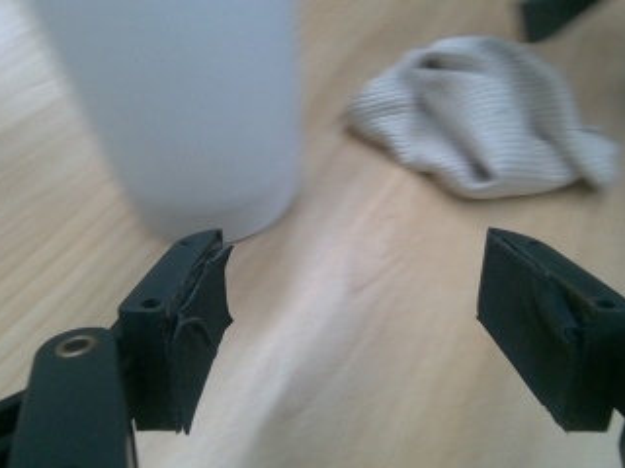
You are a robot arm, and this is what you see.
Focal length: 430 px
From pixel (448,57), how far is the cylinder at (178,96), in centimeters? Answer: 15.1 centimeters
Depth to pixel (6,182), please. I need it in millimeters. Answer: 207 millimeters
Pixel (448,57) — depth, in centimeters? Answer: 21.8 centimeters
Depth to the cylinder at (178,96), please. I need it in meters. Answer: 0.127 meters
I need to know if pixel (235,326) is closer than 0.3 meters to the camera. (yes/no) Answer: yes
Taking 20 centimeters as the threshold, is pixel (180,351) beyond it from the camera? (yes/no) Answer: no
